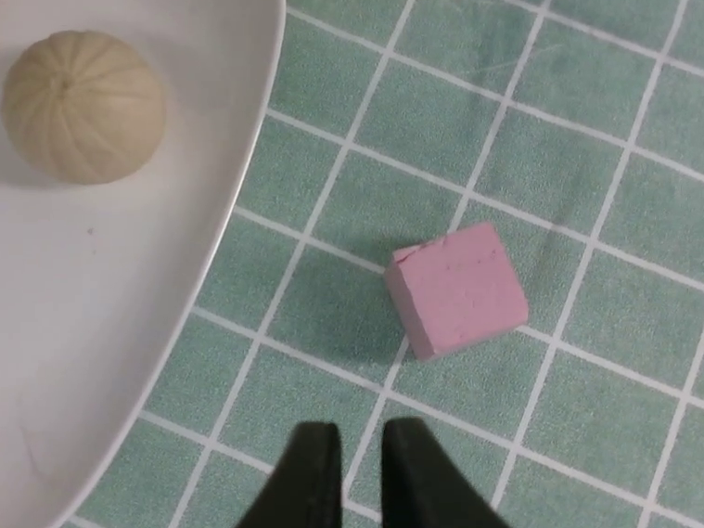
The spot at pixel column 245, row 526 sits 8.6 cm from the camera.
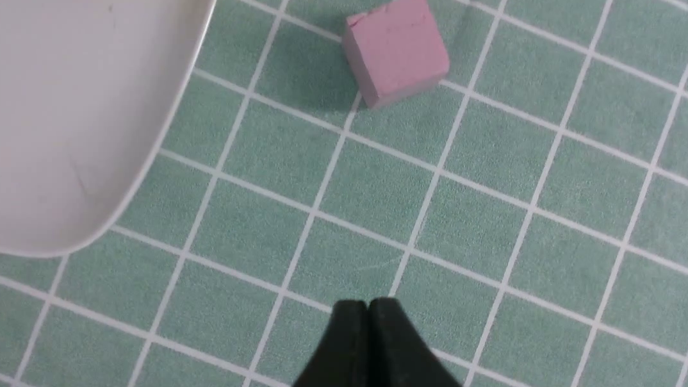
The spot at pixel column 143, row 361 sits 26.8 cm from the camera.
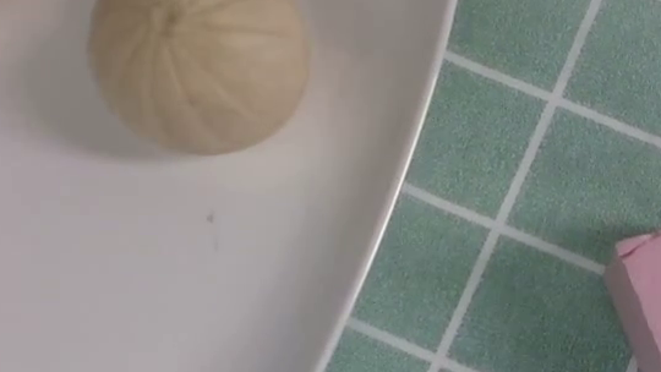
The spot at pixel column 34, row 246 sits 30.8 cm from the camera.
